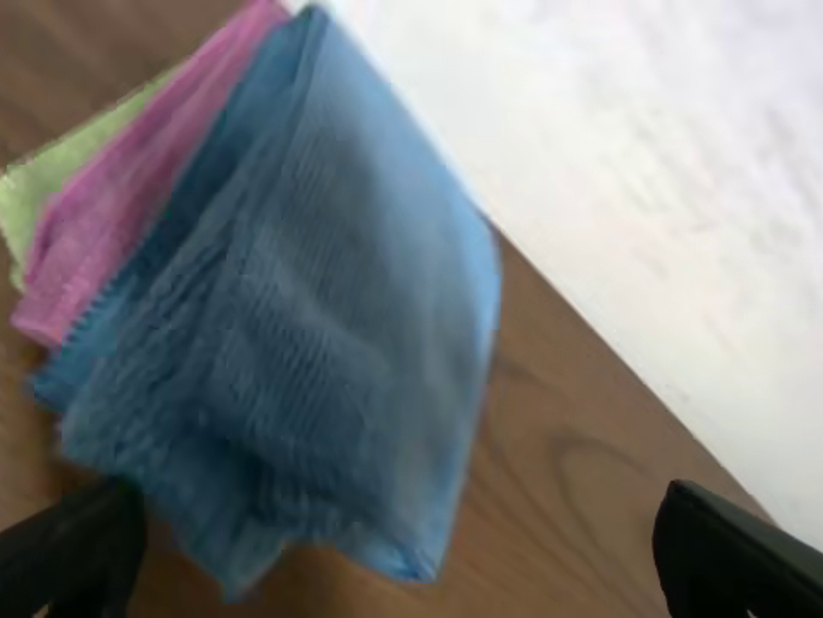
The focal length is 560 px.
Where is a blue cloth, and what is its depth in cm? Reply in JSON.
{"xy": [263, 378], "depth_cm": 13.0}
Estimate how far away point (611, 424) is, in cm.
38.6
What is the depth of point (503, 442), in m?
0.314
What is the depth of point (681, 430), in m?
0.449
